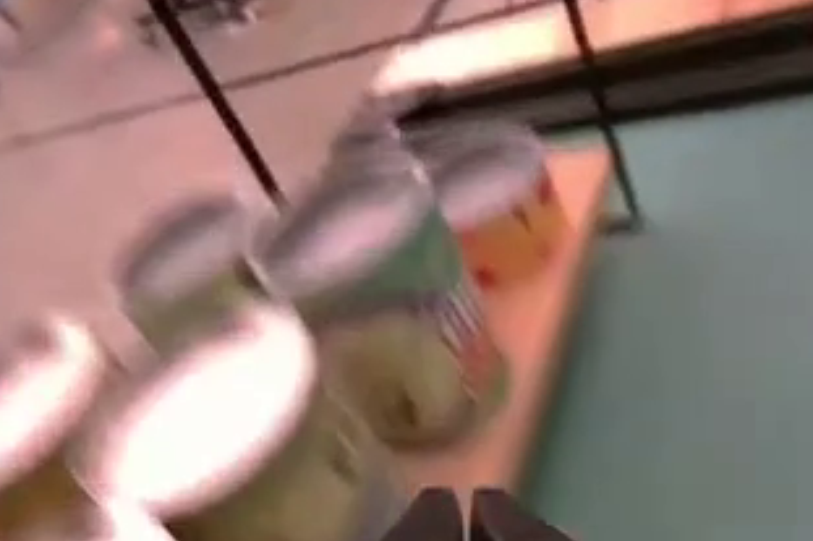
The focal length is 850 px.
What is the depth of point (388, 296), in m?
0.249
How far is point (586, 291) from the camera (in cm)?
38.2
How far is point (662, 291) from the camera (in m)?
0.361
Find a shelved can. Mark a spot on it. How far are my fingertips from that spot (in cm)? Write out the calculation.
Where the fingertips would meet: at (465, 524), depth ~ 11.0 cm
Shelved can: at (359, 260), depth ~ 24.6 cm
Ahead = object depth - fingertip depth = 24.6 - 11.0 = 13.6 cm
Right of the fingertips ~ -1.8 cm
Down from the fingertips ~ -5.3 cm
Distance = sqrt(ahead**2 + right**2 + down**2) = sqrt(13.6**2 + (-1.8)**2 + (-5.3)**2) = 14.7 cm
